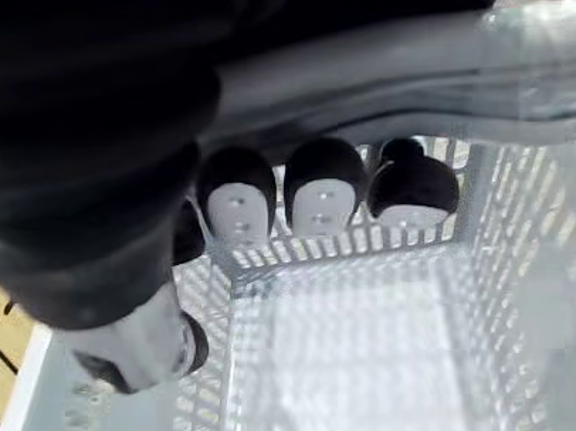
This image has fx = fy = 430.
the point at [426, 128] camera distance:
3.4 inches
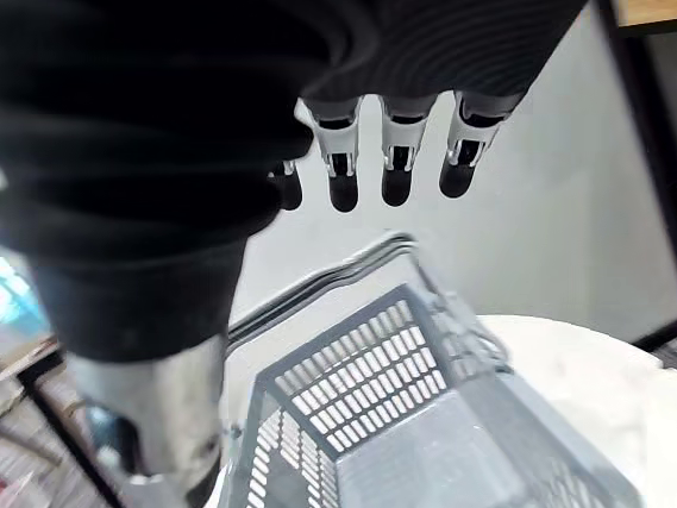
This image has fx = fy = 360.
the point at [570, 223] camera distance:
31.6 inches
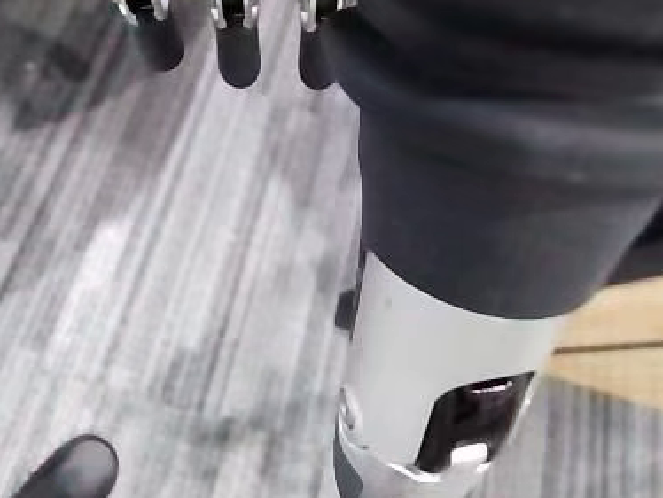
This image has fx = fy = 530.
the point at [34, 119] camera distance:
24.9 inches
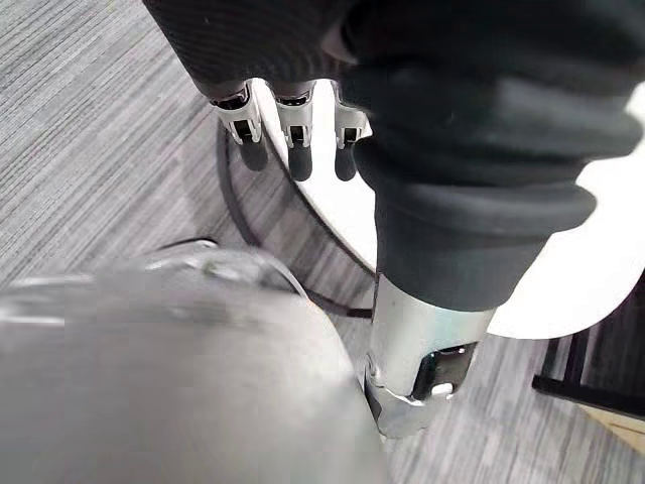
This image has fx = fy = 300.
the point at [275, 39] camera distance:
2.8 inches
